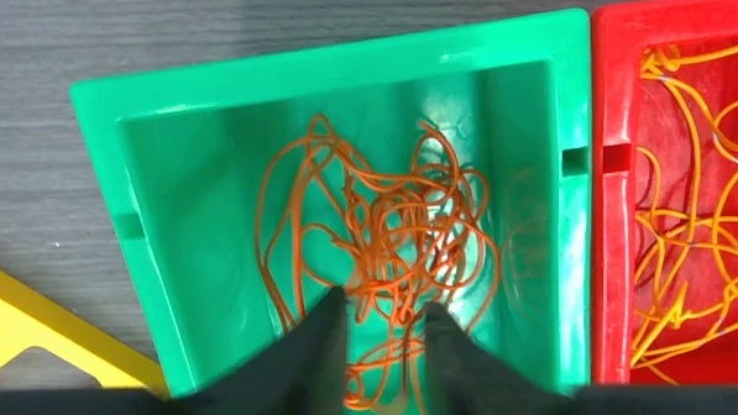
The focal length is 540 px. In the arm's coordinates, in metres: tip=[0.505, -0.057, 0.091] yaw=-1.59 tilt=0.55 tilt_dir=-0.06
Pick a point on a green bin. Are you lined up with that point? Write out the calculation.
Green bin: pixel (330, 53)
Spot straight below the gripper: (381, 238)
Error right in the picture ≈ -0.012 m
Error up in the picture ≈ 0.067 m
Picture right, in the arm's axes = (cos(yaw), sin(yaw)) = (cos(-1.59), sin(-1.59)) = (-0.019, -1.000)
Picture up, in the arm's axes = (-sin(yaw), cos(yaw)) = (1.000, -0.019)
Move = error right · picture right + error up · picture up = -0.012 · (-0.019, -1.000) + 0.067 · (1.000, -0.019) = (0.067, 0.011) m
Goal = tip + move = (0.505, -0.057) + (0.067, 0.011) = (0.572, -0.046) m
Length of the move = √(0.067² + 0.011²) = 0.068 m
Lined up (within 0.02 m)? 0.068 ≥ 0.02, so no
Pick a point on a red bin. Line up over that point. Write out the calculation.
Red bin: pixel (613, 114)
Spot straight below the gripper: (381, 238)
Error right in the picture ≈ 0.054 m
Error up in the picture ≈ 0.054 m
Picture right, in the arm's axes = (cos(yaw), sin(yaw)) = (cos(-1.59), sin(-1.59)) = (-0.019, -1.000)
Picture up, in the arm's axes = (-sin(yaw), cos(yaw)) = (1.000, -0.019)
Move = error right · picture right + error up · picture up = 0.054 · (-0.019, -1.000) + 0.054 · (1.000, -0.019) = (0.053, -0.055) m
Goal = tip + move = (0.505, -0.057) + (0.053, -0.055) = (0.558, -0.112) m
Length of the move = √(0.053² + (-0.055)²) = 0.076 m
Lined up to begin with (within 0.02 m)? 0.076 ≥ 0.02, so no
